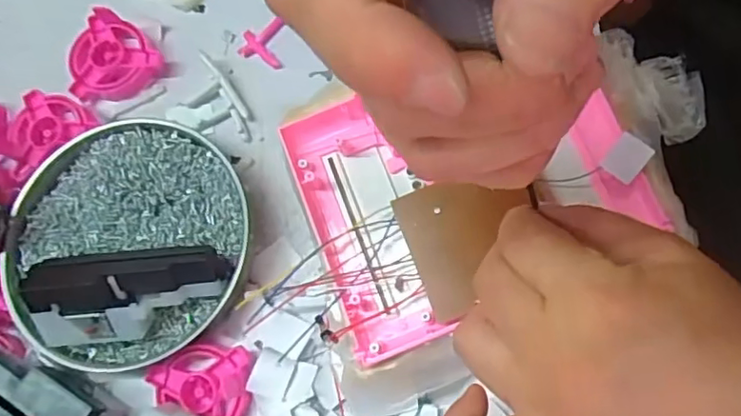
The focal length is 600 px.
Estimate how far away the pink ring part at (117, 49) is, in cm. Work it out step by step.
Edges: (67, 63), (166, 64)
Actual size ≈ 6.0 cm
Size in pixels = √((166 − 67)² + (64 − 63)²) = 99 px
Depth = focal length × actual size / size in pixels = 600 × 6.0 / 99 = 36.4 cm
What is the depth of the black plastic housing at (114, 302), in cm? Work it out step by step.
Edges: (19, 292), (233, 273)
Actual size ≈ 11.2 cm
Size in pixels = √((233 − 19)² + (292 − 273)²) = 215 px
Depth = focal length × actual size / size in pixels = 600 × 11.2 / 215 = 31.3 cm
